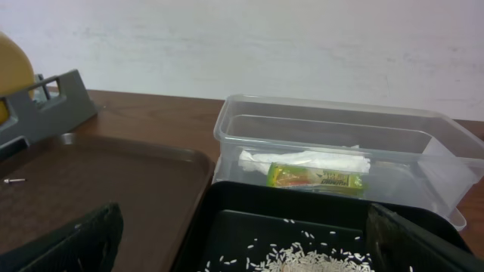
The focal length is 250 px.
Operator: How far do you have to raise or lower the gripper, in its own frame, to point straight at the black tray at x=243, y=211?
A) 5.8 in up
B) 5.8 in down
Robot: B
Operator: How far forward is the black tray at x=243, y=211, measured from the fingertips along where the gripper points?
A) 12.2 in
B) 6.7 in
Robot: B
